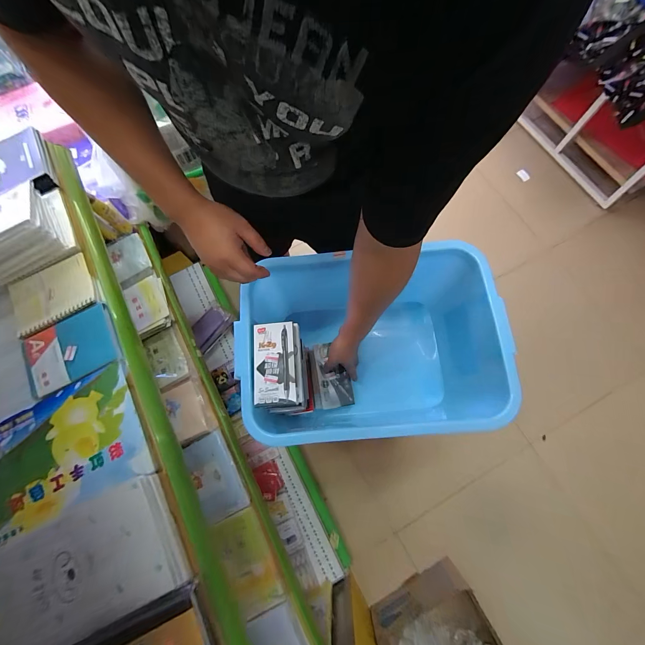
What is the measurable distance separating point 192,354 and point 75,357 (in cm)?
30.1

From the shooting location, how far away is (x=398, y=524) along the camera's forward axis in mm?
1024

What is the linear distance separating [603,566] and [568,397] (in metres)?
0.647

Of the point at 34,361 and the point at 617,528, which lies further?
the point at 617,528

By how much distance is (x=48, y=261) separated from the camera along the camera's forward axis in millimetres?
519

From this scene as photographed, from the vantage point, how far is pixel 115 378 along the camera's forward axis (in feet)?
1.510

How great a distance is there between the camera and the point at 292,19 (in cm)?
16.8

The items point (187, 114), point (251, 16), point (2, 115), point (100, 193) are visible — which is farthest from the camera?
point (2, 115)

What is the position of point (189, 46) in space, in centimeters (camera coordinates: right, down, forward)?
(-10.2, -21.2, 22.4)

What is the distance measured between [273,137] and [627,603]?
5.686 feet

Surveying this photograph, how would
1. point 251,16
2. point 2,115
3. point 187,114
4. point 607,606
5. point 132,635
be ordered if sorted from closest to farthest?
point 251,16, point 187,114, point 132,635, point 2,115, point 607,606

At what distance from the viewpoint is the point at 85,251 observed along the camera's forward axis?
1.758ft

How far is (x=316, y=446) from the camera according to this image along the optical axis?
1154 mm

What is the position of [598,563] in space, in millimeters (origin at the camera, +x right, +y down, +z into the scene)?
(1008, 881, 1066)

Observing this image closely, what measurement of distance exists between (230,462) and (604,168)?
6.295 feet

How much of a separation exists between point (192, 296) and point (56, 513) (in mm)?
832

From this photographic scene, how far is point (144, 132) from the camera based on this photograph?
0.345m

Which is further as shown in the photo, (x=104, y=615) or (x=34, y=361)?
(x=34, y=361)

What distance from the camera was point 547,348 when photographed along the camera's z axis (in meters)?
1.643

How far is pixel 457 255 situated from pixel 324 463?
0.903m

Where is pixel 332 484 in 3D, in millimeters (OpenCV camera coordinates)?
(38, 605, 1091)

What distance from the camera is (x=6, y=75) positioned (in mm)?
891

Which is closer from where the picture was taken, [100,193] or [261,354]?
[261,354]
